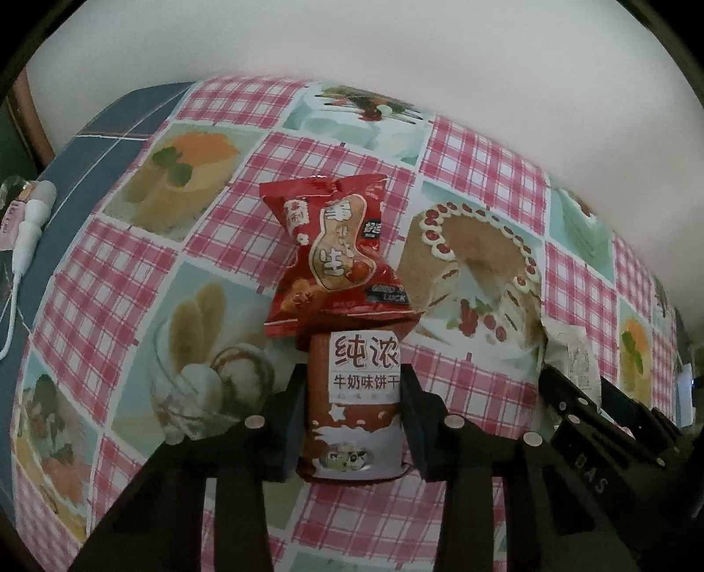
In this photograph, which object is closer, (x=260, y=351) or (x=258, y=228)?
(x=260, y=351)

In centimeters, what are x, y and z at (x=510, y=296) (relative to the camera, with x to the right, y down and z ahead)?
(10.9, -0.4, 16.1)

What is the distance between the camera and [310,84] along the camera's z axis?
0.192m

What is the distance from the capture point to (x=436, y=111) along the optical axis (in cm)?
22.8

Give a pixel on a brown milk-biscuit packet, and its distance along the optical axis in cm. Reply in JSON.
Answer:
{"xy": [359, 396], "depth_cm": 10.4}

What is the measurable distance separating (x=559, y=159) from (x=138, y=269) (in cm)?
40.6

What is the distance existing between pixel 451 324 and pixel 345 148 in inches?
5.87

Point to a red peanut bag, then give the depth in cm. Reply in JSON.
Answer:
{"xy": [337, 255], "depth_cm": 11.1}

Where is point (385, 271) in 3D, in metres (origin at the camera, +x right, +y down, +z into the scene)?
(0.017, -0.015, 0.131)

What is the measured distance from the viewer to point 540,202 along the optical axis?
18.8 centimetres

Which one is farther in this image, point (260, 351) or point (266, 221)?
point (266, 221)

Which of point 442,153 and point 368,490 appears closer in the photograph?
point 368,490

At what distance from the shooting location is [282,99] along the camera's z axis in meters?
0.185

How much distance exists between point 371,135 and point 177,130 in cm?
18.3

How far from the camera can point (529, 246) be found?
0.177m

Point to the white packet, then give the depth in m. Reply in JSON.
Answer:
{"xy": [577, 361], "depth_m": 0.136}

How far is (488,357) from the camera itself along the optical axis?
0.143 metres

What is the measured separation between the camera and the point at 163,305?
130mm

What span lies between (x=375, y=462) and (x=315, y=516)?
0.049 m

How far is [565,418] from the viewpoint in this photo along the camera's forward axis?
0.103 m
